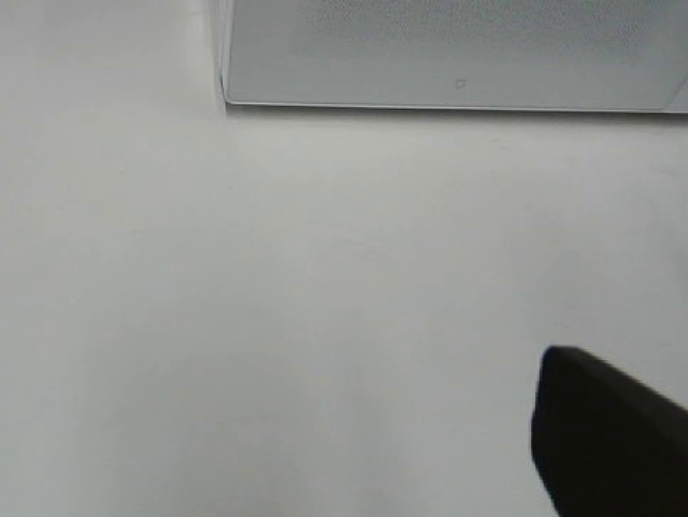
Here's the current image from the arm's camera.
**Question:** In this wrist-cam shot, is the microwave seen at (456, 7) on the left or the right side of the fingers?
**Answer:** right

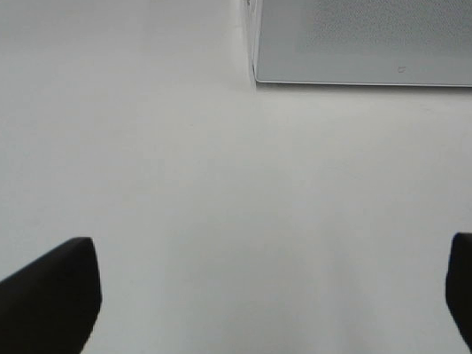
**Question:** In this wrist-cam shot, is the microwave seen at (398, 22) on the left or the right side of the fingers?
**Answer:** right

